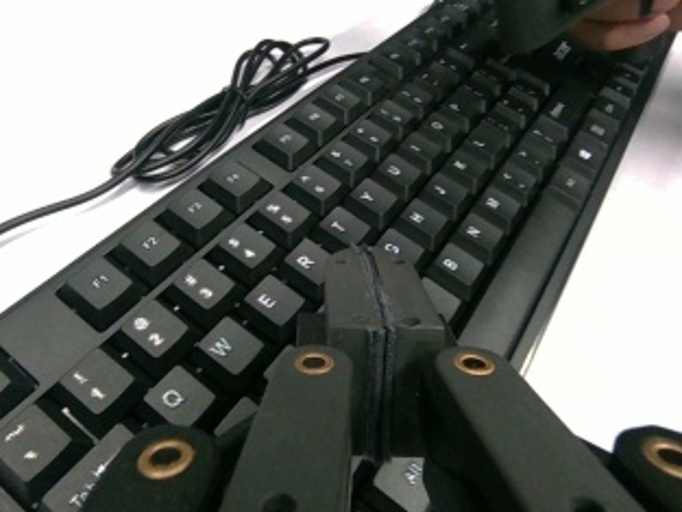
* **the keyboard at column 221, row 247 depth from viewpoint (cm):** 15
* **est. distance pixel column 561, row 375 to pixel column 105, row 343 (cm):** 15
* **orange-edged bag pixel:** Orange-edged bag not visible
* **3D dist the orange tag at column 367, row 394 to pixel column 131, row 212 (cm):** Not found
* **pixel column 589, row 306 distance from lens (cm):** 19
